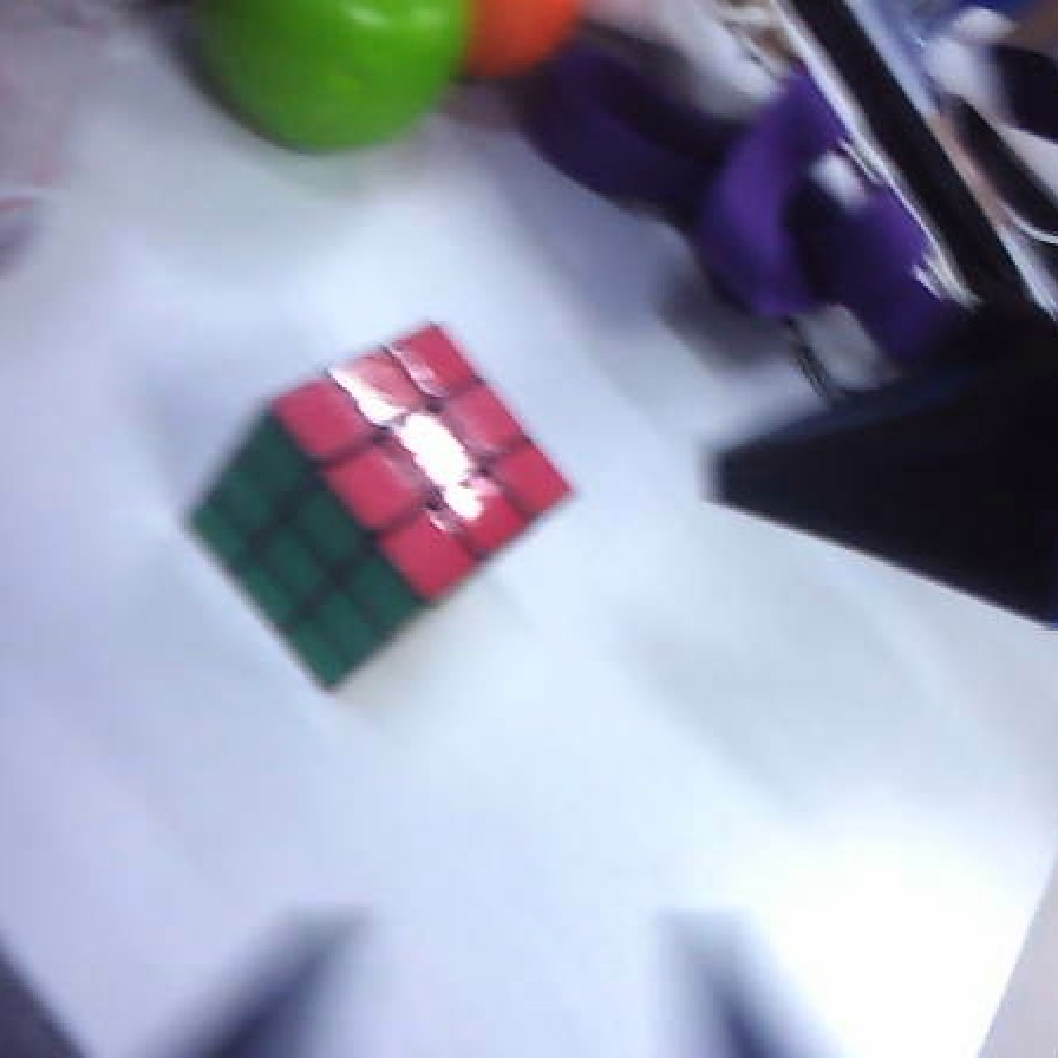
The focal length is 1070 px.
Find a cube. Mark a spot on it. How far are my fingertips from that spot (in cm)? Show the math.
Where the fingertips would meet: pixel (514, 923), depth ≈ 9.5 cm
Cube: pixel (381, 478), depth ≈ 23.6 cm
Forward = object depth - fingertip depth = 23.6 - 9.5 = 14.1 cm
Right of the fingertips ≈ -4.3 cm
Down from the fingertips ≈ -4.1 cm
Straight-line distance = √(forward² + right² + down²) = √(14.1² + (-4.3)² + (-4.1)²) = 15.3 cm
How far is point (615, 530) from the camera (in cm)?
35.1
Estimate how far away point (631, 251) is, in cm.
42.8
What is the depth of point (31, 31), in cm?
25.7
